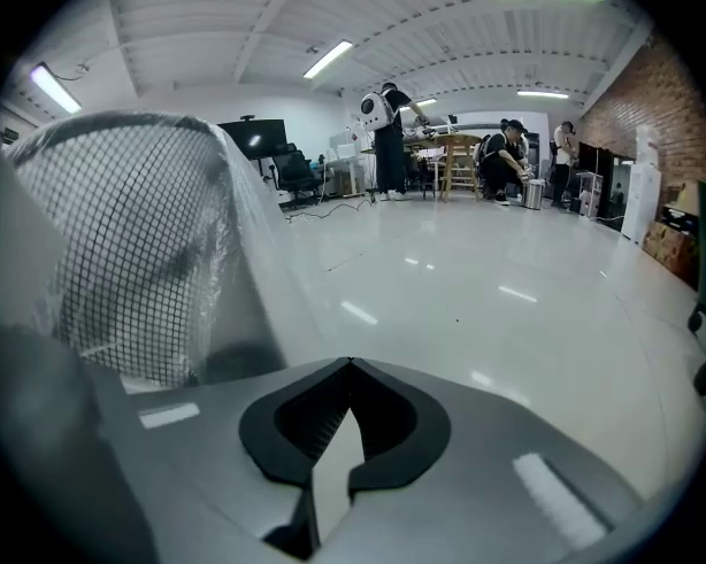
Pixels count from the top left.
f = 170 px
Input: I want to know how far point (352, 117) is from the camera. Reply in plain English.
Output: Around 350 cm.
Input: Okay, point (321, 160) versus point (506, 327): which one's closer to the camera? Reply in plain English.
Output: Point (506, 327).
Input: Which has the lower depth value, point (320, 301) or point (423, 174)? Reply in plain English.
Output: point (320, 301)
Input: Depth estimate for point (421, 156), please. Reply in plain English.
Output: It's roughly 352 cm from the lens.
